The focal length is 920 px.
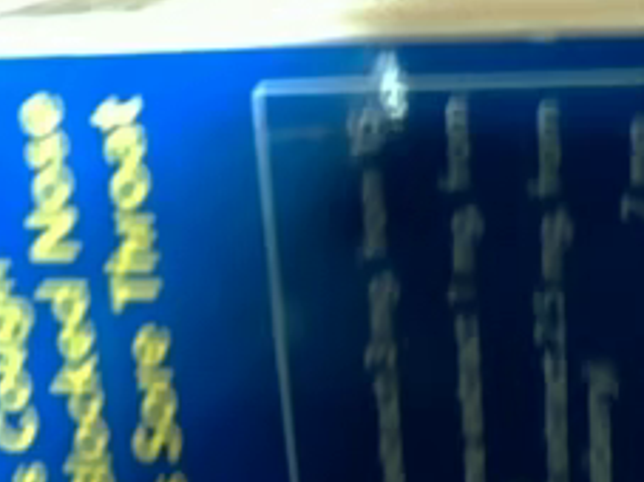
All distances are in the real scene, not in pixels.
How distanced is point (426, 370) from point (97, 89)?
25 millimetres

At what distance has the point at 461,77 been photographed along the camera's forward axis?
53 mm

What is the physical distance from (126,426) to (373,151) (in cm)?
2.4

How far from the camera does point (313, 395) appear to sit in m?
0.059

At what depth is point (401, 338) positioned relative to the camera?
5.7cm

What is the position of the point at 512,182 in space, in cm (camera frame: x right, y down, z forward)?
(1.1, -0.3, 5.3)

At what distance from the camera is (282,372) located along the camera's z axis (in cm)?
5.9

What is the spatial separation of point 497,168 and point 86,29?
2.6 centimetres

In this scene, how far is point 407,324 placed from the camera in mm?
56

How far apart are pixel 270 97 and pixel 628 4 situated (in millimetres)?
21

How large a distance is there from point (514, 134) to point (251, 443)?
26mm

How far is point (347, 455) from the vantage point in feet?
0.194

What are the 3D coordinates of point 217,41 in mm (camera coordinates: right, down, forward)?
(-6, -11, 57)

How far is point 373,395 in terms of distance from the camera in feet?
0.190

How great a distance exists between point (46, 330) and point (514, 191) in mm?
31

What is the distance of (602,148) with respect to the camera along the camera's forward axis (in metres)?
0.051

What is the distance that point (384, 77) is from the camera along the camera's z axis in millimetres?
54

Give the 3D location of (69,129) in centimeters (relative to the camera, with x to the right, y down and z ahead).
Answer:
(-1.4, -0.6, 6.0)
